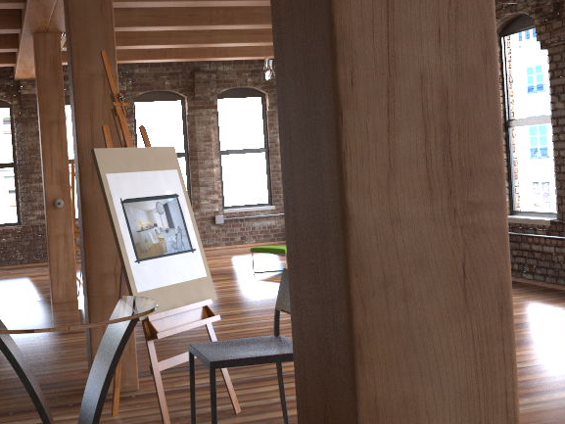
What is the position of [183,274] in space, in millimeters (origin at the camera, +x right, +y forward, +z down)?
(-563, 4928, 356)

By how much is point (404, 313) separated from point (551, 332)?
5.74 metres

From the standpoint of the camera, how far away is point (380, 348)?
1.37 meters

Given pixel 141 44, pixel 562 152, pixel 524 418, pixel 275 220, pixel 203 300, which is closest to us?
pixel 524 418

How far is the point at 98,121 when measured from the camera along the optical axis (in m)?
5.54

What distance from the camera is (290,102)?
153 cm

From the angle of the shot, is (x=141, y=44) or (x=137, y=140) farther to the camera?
(x=137, y=140)

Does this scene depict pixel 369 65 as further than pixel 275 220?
No

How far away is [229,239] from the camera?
1541 cm

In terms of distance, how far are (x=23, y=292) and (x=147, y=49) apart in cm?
417

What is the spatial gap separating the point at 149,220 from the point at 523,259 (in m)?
5.61

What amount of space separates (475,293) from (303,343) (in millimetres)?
329

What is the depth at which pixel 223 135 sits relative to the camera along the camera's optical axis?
1550 centimetres

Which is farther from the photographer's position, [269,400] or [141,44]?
[141,44]

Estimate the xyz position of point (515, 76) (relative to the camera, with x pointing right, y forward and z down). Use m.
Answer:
(2.53, 9.51, -1.47)

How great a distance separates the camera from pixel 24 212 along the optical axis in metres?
14.3

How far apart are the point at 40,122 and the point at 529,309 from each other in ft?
18.3

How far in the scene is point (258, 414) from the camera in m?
4.98

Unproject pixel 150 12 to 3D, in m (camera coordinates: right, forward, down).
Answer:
(-1.55, 10.01, -2.33)

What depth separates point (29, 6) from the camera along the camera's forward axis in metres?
8.14

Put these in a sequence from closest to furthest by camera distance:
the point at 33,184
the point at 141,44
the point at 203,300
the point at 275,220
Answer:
the point at 203,300 < the point at 141,44 < the point at 33,184 < the point at 275,220

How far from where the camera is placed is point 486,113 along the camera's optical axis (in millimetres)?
1416

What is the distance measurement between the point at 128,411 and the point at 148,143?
160 centimetres
